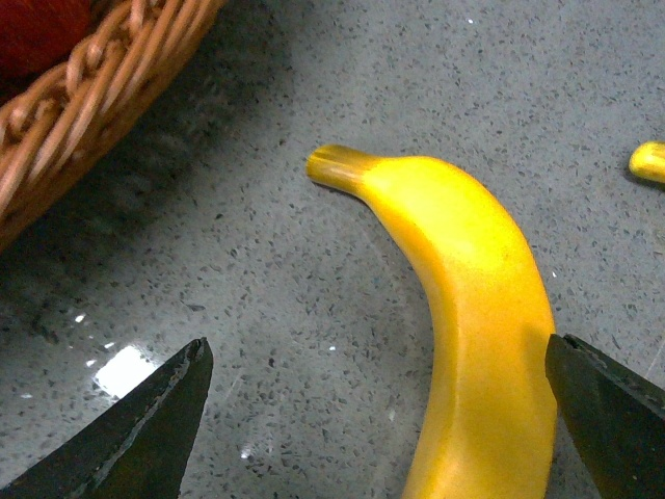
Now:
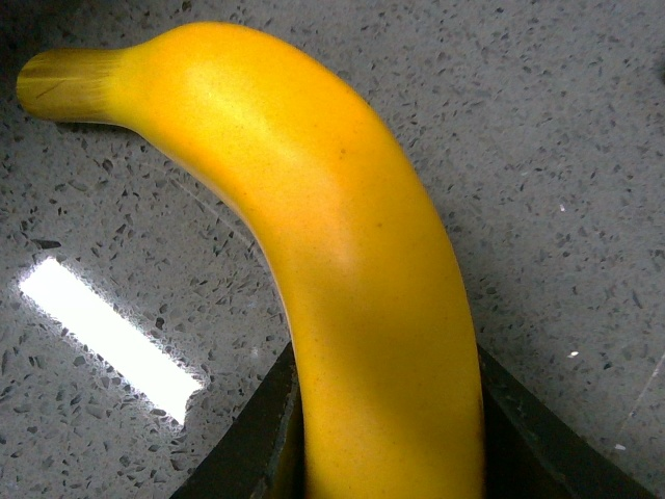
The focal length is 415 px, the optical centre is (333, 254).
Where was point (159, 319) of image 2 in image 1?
[270, 359]
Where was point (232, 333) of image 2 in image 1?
[319, 369]
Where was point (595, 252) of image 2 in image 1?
[582, 306]
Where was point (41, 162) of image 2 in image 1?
[189, 251]
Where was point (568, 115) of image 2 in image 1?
[555, 205]
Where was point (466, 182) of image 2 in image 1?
hidden
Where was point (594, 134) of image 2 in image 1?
[576, 218]
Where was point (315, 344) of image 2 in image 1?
moved
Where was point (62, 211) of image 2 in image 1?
[204, 285]
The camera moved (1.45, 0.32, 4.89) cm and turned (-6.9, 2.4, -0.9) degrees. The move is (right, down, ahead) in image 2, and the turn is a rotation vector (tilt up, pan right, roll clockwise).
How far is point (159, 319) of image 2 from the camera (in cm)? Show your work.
Same point in image 1: (270, 359)
Lens distortion: small
With the camera's turn undone = (270, 359) rotated by (6.9, -2.4, 0.9) degrees = (252, 307)
Parallax in x = 252 - 159 = 93 px
Pixels from centre = 252 - 333 = -81 px
Depth = (focal length * move right - pixels from centre * move ahead) / parallax = (415 * 1.45 - (-81) * 4.89) / 93 = (601.75 - (-396.09)) / 93 = 997.84 / 93 = 10.7 cm
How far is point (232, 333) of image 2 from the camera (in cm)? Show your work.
Same point in image 1: (319, 369)
Lens distortion: small
With the camera's turn undone = (319, 369) rotated by (6.9, -2.4, 0.9) degrees = (301, 317)
Parallax in x = 301 - 232 = 69 px
Pixels from centre = 301 - 333 = -32 px
Depth = (focal length * move right - pixels from centre * move ahead) / parallax = (415 * 1.45 - (-32) * 4.89) / 69 = (601.75 - (-156.48)) / 69 = 758.23 / 69 = 11.0 cm
